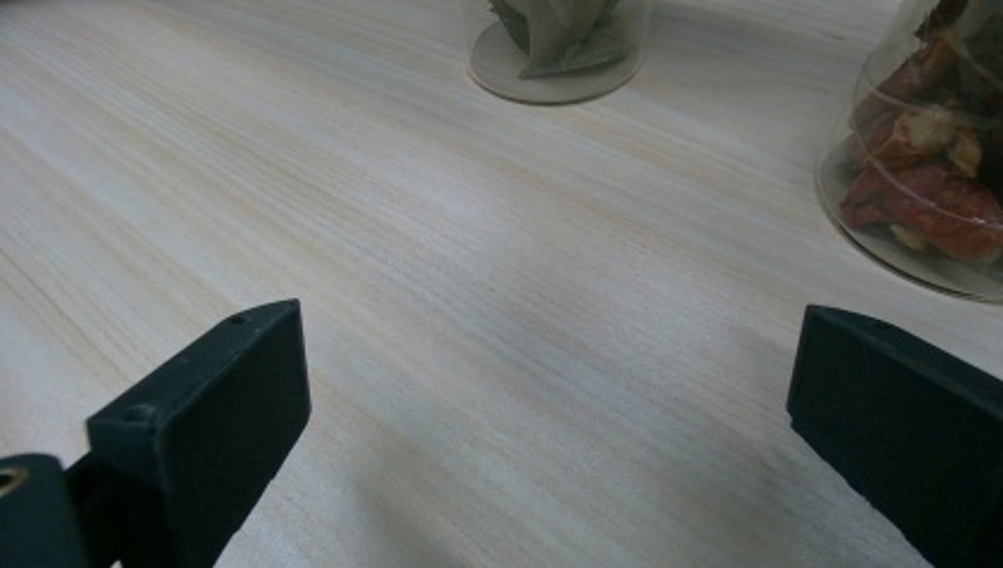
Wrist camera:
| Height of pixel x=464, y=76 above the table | 0.0 centimeters. |
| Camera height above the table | 10.8 centimeters. |
